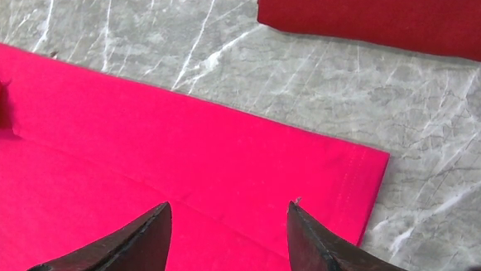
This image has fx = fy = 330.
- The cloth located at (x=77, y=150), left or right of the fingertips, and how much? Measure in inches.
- Estimate: 7.0 in to the left.
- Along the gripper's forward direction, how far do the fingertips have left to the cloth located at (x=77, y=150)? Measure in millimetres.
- Estimated 168 mm.
